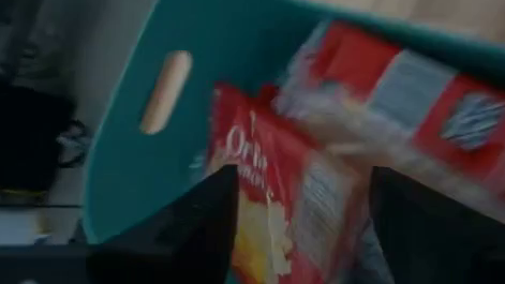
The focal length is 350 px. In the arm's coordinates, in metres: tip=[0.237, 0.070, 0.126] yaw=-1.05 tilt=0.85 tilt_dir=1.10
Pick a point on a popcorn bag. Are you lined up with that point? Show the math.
Popcorn bag: at (301, 190)
Where the gripper would land if it went straight down: (353, 195)
Error right in the image ≈ -0.024 m
Error up in the image ≈ 0.005 m
Image right, in the arm's axes = (cos(yaw), sin(yaw)) = (cos(-1.05), sin(-1.05)) = (0.498, -0.867)
Image up, in the arm's axes = (-sin(yaw), cos(yaw)) = (0.867, 0.498)
Move = error right × image right + error up × image up = -0.024 × (0.498, -0.867) + 0.005 × (0.867, 0.498) = (-0.008, 0.023) m
Target = tip + move = (0.237, 0.070) + (-0.008, 0.023) = (0.229, 0.093) m
Distance to move = √((-0.008)² + 0.023²) = 0.024 m
Lined up (within 0.02 m)? 0.024 ≥ 0.02, so no
